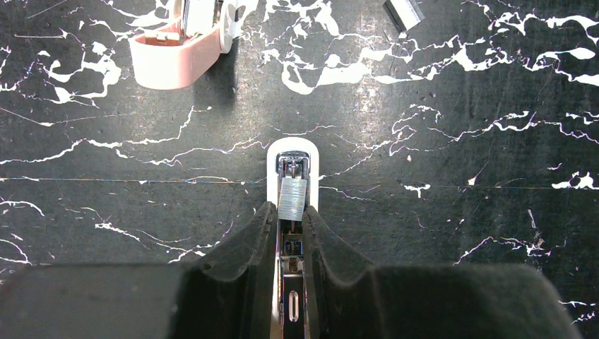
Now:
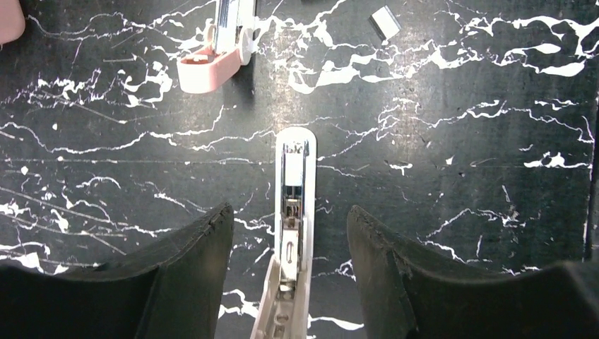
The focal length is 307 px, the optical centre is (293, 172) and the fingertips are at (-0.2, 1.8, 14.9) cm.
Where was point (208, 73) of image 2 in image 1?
[177, 59]
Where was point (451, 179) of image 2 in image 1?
[473, 203]
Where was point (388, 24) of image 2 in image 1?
[408, 12]
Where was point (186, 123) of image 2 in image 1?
[142, 128]
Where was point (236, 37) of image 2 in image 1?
[215, 15]
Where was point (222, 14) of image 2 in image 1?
out of view
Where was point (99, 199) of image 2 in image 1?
[11, 232]
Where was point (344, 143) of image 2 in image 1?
[350, 159]
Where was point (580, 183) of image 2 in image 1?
out of view
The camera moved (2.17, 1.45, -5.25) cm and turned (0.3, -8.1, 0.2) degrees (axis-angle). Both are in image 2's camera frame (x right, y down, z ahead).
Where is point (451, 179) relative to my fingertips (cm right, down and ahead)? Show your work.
Match in image 1: (473, 203)
Lens distortion: small
With the camera's turn undone = (473, 203) rotated by (-0.3, 8.1, -0.2) degrees = (537, 207)
Shift in x = 537 - 451 = 86 px
Pixels from centre = 537 - 293 = 244 px
Depth = (focal length * move right - pixels from centre * move ahead) / shift = (307 * 2.17 - 244 * (-5.25)) / 86 = (666.19 - (-1281)) / 86 = 1947.19 / 86 = 22.6 cm
Right of the camera = (x - centre x) * depth / focal length = (451 - 293) * 22.6 / 307 = 11.6 cm
Down from the camera = (y - centre y) * depth / focal length = (179 - 172) * 22.6 / 307 = 0.5 cm
Offset = (right, down, depth) - fingertips = (11.6, 0.5, 22.6) - (-0.2, 1.8, 14.9) = (11.8, -1.3, 7.7) cm
Between the fingers? no
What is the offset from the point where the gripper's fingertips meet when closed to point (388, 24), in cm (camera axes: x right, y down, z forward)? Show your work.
Match in image 1: (408, 12)
Lens distortion: small
With the camera's turn undone = (408, 12) rotated by (-0.3, 8.1, -0.2) degrees = (460, 3)
Shift in x = 460 - 388 = 72 px
Pixels from centre = 460 - 293 = 167 px
Depth = (focal length * move right - pixels from centre * move ahead) / shift = (307 * 2.17 - 167 * (-5.25)) / 72 = (666.19 - (-876.75)) / 72 = 1542.94 / 72 = 21.4 cm
Right of the camera ~ 6.7 cm
Down from the camera ~ -10.5 cm
Offset = (right, down, depth) - fingertips = (6.7, -10.5, 21.4) - (-0.2, 1.8, 14.9) = (6.9, -12.3, 6.5) cm
Between the fingers? no
